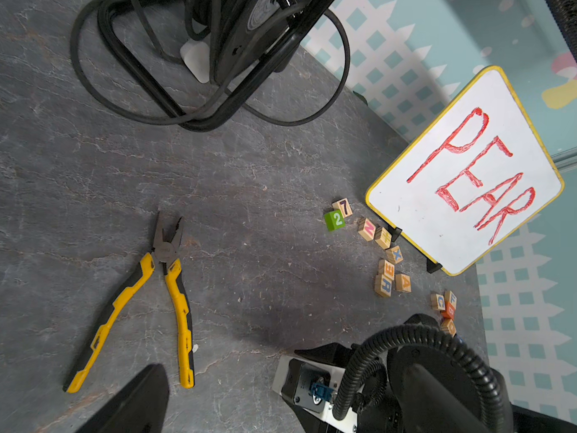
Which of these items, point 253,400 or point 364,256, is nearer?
point 253,400

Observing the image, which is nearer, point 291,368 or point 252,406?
point 291,368

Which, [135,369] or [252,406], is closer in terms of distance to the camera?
[135,369]

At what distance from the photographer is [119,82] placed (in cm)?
33.1

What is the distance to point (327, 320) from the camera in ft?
1.41

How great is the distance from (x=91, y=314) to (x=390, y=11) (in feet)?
2.17

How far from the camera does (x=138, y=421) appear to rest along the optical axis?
0.260 feet

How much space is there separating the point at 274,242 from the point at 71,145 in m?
0.26

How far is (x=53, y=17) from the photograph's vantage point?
1.006 feet

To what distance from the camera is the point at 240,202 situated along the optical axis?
0.39 meters

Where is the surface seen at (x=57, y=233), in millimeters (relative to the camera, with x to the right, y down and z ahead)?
(-217, 15, 258)

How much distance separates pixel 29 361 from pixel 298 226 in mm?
333

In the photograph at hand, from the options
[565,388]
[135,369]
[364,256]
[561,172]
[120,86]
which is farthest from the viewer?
[561,172]

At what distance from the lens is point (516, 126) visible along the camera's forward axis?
0.50 m

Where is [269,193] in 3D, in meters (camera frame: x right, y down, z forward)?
(-0.029, -0.033, 0.428)

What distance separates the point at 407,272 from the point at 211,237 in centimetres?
43.5

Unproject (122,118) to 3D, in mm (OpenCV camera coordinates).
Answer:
(-193, -106, 323)

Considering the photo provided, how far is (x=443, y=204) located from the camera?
1.839 ft

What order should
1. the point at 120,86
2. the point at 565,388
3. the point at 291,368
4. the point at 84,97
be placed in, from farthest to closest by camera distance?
the point at 565,388, the point at 120,86, the point at 84,97, the point at 291,368

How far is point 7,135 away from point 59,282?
0.14 meters

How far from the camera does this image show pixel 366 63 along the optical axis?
0.65 metres

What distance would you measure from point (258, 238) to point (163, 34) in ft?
0.96

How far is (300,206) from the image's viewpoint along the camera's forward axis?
46.1 centimetres
